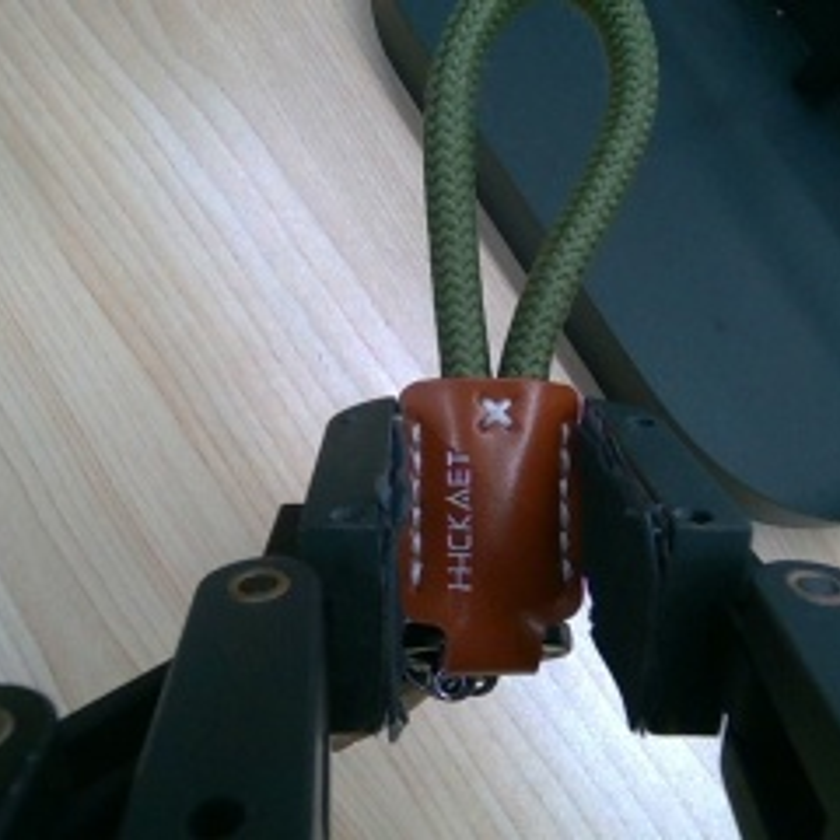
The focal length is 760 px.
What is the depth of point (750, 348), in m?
0.266
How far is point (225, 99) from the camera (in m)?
0.264
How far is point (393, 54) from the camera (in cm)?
27.1
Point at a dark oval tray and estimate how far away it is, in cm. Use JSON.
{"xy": [817, 306], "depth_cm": 27.3}
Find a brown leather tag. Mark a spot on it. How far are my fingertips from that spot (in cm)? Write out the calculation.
Where the fingertips would meet: at (485, 463), depth ≈ 11.2 cm
Brown leather tag: at (491, 533), depth ≈ 9.3 cm
Ahead = object depth − fingertip depth = 9.3 − 11.2 = -1.9 cm
Right of the fingertips ≈ -0.1 cm
Down from the fingertips ≈ 0.7 cm
Distance = √(ahead² + right² + down²) = √((-1.9)² + (-0.1)² + 0.7²) = 2.0 cm
